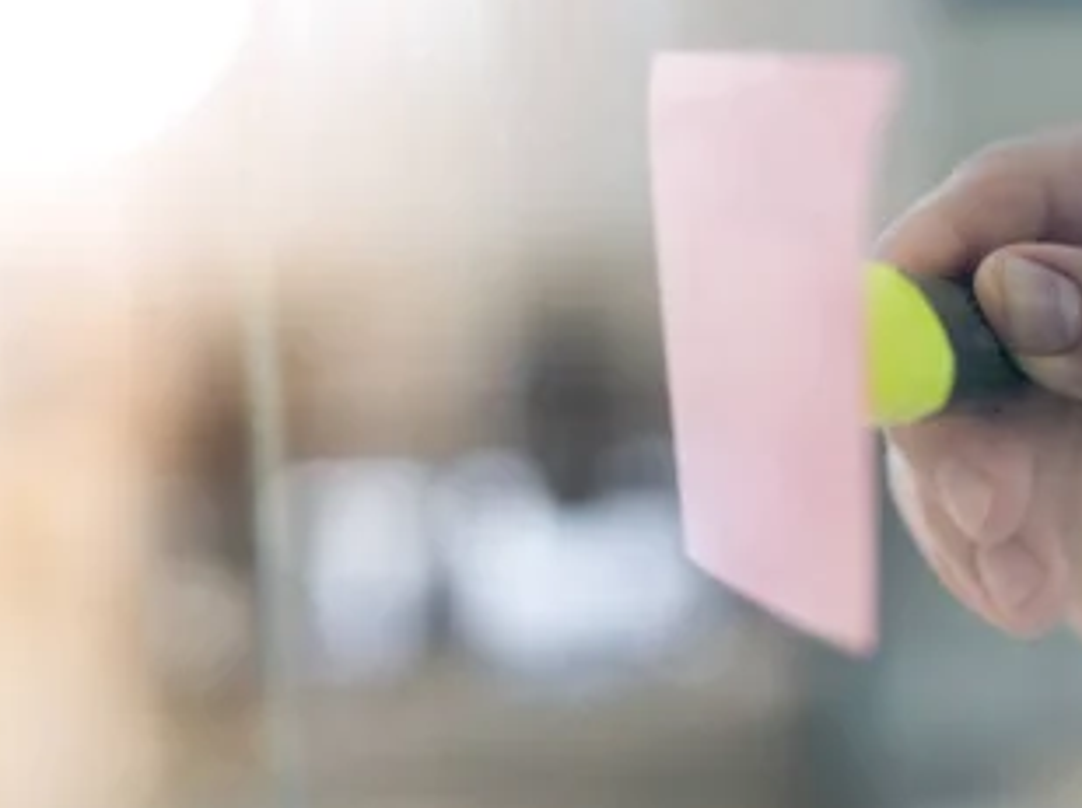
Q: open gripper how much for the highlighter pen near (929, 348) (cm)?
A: I'd say 2.4 cm.
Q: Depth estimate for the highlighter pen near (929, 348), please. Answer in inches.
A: Its depth is about 20.9 in.
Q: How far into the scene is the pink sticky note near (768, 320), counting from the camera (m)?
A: The pink sticky note near (768, 320) sits about 0.532 m away.
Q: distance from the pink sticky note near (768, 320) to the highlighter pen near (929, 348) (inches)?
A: Roughly 0.9 in.
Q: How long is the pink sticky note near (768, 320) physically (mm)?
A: That's around 80 mm.
